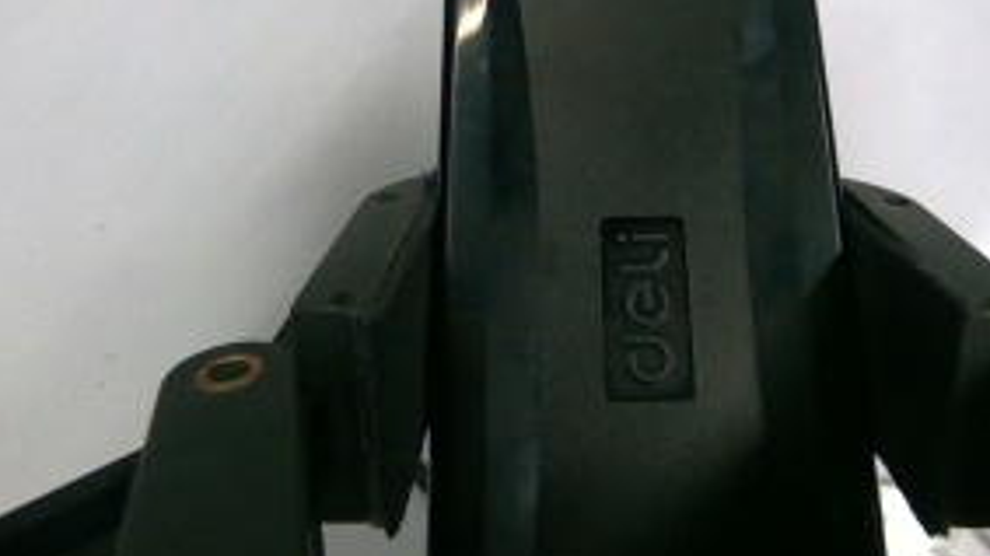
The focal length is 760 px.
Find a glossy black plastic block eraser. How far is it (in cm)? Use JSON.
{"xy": [652, 449], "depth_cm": 7.2}
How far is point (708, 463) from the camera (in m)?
0.072
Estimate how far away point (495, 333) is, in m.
0.075
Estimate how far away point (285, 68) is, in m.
0.173
